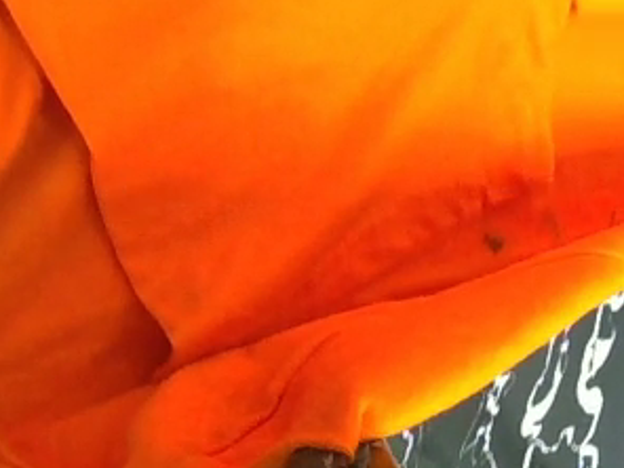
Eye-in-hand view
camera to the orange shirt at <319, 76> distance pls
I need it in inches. 9.0 inches
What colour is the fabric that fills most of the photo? Bright orange
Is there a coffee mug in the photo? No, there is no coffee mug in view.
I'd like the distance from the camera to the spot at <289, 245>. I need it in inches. 9.4 inches
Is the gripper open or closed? I can't tell, because the gripper's jaws aren't clearly visible in the photo.
